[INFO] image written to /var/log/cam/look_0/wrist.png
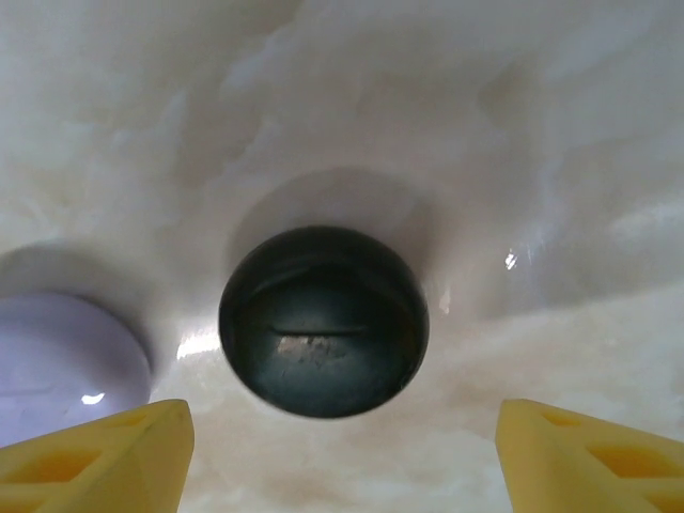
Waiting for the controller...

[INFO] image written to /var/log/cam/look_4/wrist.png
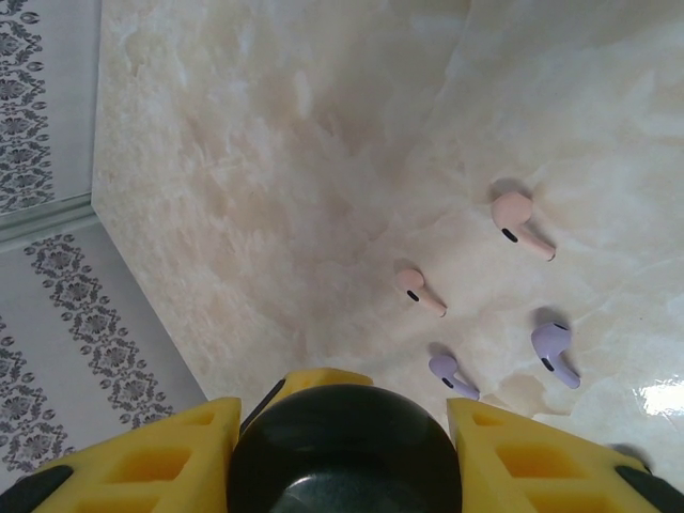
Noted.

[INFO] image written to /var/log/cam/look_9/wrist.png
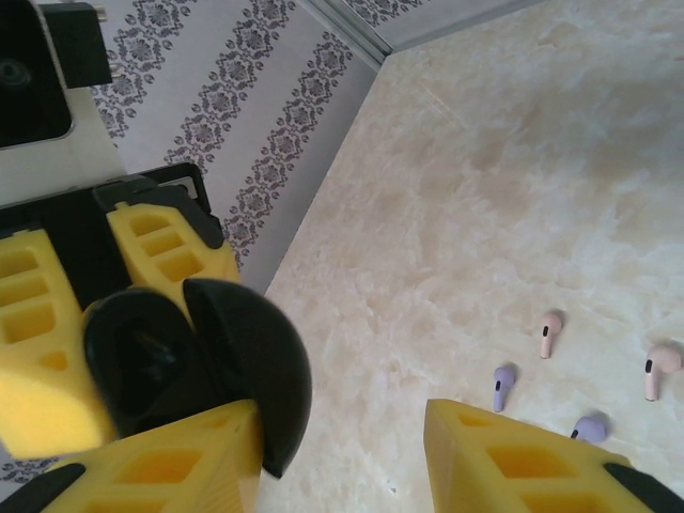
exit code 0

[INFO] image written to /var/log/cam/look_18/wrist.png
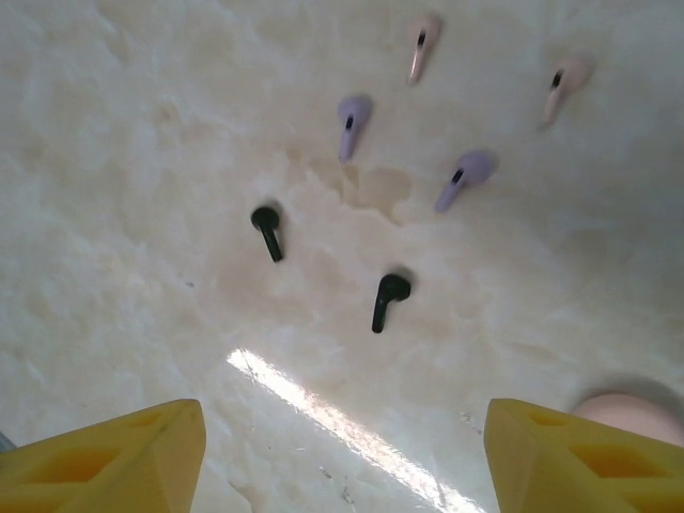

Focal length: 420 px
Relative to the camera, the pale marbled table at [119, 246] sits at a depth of 27.7 cm.
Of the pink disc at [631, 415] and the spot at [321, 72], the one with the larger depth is the spot at [321, 72].
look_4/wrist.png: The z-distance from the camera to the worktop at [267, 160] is 28.9 cm.
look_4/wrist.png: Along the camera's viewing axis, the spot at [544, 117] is 15.8 cm out.
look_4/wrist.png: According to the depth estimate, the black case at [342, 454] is 7.4 cm from the camera.
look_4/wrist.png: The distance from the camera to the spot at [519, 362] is 20.9 cm.
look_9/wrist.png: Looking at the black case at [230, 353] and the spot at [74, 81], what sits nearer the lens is the black case at [230, 353].
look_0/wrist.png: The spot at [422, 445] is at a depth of 13.0 cm.
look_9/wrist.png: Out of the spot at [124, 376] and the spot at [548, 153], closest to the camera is the spot at [124, 376].
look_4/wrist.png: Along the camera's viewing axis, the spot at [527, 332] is 20.0 cm out.
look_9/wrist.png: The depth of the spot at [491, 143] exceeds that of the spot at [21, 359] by 35.9 cm.
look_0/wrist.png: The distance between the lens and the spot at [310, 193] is 9.8 cm.
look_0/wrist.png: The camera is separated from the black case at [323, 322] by 8.8 cm.
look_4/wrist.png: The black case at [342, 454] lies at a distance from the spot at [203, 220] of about 35.4 cm.
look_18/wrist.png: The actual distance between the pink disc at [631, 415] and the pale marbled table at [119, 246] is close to 29.7 cm.
